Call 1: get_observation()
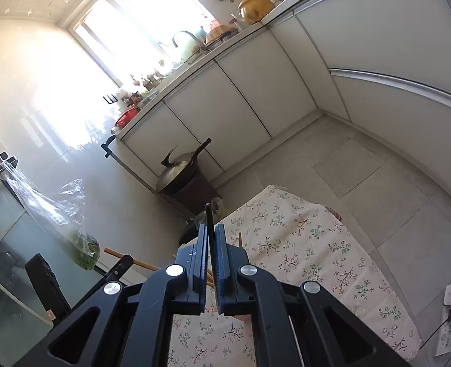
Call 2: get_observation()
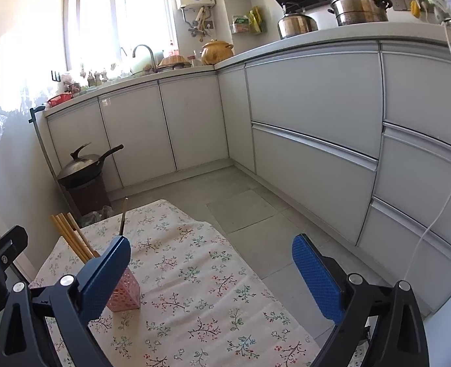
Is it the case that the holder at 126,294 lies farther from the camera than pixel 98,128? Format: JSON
{"value": false}

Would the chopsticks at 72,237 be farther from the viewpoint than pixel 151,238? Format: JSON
{"value": false}

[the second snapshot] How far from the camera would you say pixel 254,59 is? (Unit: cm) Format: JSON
{"value_cm": 83}

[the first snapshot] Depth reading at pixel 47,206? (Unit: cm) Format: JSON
{"value_cm": 38}

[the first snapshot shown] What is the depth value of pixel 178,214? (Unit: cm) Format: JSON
{"value_cm": 137}

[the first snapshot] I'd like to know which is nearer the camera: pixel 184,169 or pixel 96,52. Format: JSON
{"value": "pixel 184,169"}

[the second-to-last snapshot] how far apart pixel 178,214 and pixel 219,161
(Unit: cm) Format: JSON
{"value_cm": 47}

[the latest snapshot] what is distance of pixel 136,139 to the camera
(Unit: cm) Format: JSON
{"value_cm": 122}

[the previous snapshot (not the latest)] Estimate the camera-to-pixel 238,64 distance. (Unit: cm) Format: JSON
{"value_cm": 107}

